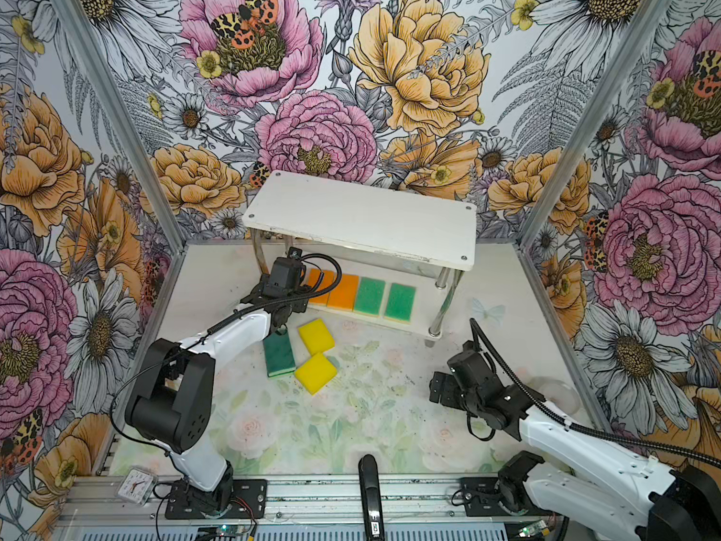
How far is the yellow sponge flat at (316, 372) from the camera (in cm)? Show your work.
Edges: (302, 384), (330, 360)
Real span ≈ 9.2 cm
Span in pixels = √((330 - 302)² + (384 - 360)²) = 37 px
Focal length ≈ 360 px
Distance = focal length · real span / span in pixels = 360 · 9.2 / 37 = 89.5 cm
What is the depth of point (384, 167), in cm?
107.8
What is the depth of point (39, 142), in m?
0.692
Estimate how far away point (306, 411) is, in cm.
87.2
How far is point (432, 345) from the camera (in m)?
0.988
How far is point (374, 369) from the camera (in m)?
0.946
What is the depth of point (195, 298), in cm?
110.3
